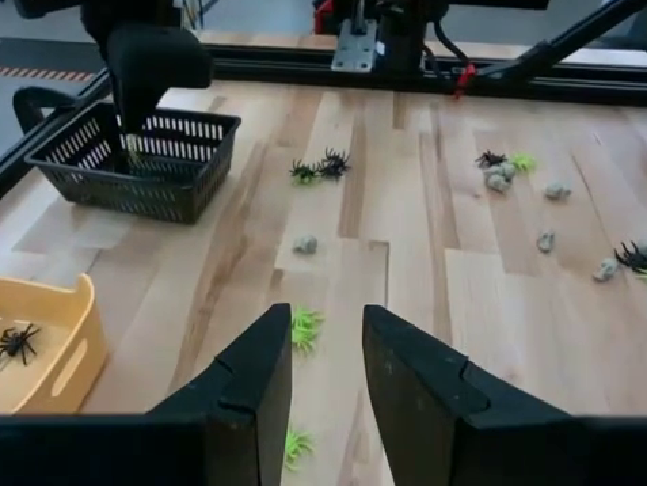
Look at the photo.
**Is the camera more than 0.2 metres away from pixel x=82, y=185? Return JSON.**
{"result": true}

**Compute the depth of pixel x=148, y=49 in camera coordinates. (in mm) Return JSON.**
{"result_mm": 254}

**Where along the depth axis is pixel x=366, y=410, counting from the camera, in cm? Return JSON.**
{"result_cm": 26.0}

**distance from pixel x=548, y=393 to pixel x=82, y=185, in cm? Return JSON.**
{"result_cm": 37.3}

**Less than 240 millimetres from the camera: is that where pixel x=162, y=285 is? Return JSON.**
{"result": false}

